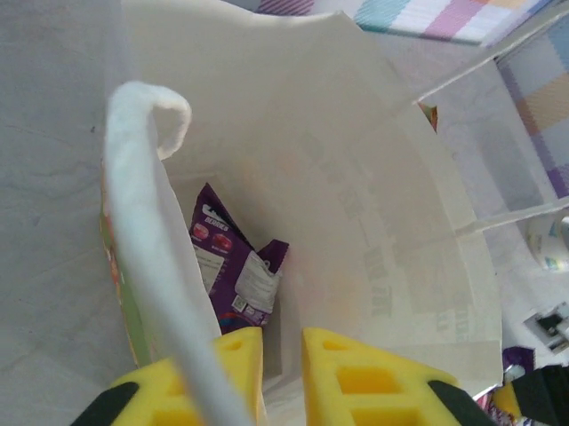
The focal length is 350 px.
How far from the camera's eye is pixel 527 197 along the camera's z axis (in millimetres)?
640

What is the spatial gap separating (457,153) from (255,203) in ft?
1.44

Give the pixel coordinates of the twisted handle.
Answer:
(133, 204)

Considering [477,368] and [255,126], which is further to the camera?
[255,126]

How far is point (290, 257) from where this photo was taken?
313 mm

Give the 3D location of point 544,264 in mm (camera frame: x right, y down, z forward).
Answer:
(449, 85, 585)

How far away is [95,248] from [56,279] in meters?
0.04

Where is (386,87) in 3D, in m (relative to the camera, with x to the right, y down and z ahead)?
(0.056, -0.067, 0.182)

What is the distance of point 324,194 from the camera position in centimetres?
25.1

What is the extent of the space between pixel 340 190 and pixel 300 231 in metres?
0.07

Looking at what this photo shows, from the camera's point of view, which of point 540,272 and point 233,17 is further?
point 540,272

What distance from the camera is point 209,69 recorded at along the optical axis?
0.18 metres

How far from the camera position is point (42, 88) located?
36.4 cm

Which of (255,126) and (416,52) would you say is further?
(416,52)

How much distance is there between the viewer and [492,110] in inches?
27.09

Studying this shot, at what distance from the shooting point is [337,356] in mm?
73

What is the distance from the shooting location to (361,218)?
0.754 feet

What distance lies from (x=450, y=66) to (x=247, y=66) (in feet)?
2.11
